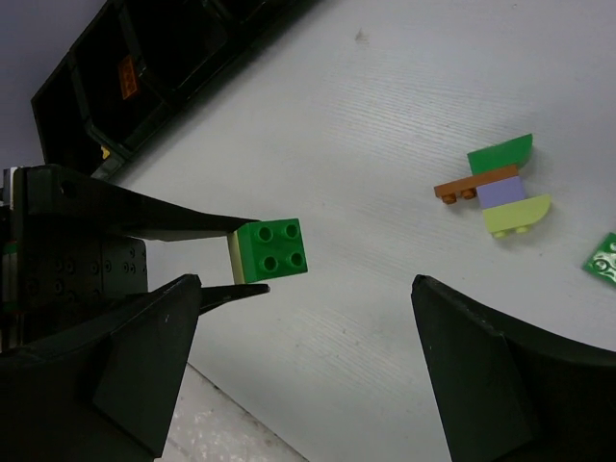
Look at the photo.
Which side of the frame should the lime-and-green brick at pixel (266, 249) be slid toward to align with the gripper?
right
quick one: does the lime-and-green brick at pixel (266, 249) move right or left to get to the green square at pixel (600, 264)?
right
